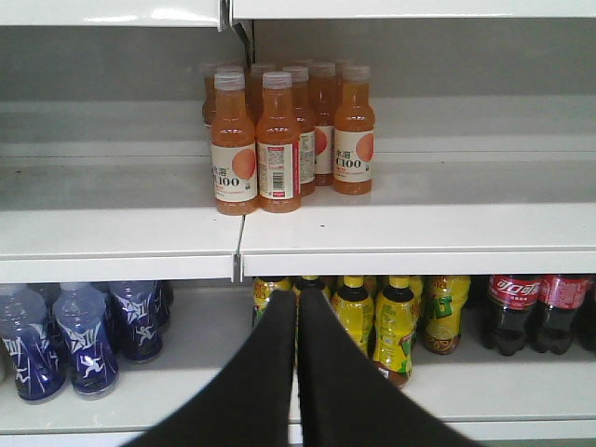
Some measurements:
1. At what distance from the camera does the orange drink bottles at pixel column 279, row 140 appear?
632mm.
2. What's the camera depth reading for the spot at column 355, row 410?
67mm.
3. how far away is the orange drink bottles at pixel column 279, row 140 from the spot at column 407, row 216
214mm.
4. What is the Euclidean distance between the spot at column 73, row 15 and the spot at column 335, row 140?
399mm.
